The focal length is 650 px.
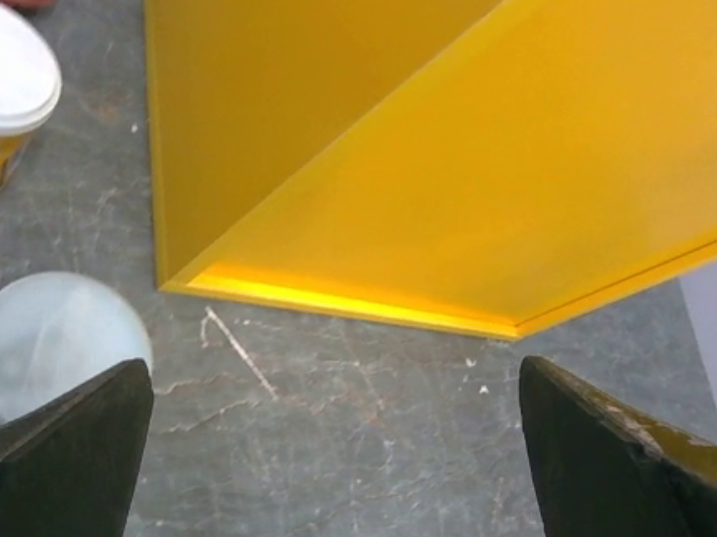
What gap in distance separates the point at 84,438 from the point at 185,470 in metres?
0.235

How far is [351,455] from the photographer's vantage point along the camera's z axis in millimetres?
406

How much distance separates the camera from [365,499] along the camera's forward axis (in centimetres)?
39.9

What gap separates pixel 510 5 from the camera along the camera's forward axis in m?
0.206

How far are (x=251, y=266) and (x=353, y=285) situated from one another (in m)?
0.083

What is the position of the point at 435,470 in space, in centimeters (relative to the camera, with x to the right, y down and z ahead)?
(5.4, 14.3, 45.1)

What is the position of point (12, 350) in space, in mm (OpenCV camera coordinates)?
(-126, 30, 229)

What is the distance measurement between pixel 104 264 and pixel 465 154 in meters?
0.199

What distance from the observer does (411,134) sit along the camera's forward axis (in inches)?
10.80

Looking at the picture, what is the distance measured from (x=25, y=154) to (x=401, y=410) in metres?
0.287

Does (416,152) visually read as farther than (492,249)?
No

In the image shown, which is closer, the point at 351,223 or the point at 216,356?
the point at 351,223

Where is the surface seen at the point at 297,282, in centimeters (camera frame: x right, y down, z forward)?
(-3.8, 0.9, 40.4)

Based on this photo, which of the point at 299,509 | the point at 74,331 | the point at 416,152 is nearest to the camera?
the point at 74,331

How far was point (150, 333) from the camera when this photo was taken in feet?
1.135

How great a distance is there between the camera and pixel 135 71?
1.363 feet

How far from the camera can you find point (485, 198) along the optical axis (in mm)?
342

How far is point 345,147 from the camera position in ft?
0.865

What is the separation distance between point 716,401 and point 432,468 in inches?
24.05

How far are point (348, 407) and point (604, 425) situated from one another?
33.1 centimetres

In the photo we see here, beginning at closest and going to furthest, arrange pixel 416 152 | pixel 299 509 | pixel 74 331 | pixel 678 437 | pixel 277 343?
pixel 678 437
pixel 74 331
pixel 416 152
pixel 299 509
pixel 277 343

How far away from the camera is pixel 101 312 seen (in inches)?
10.08
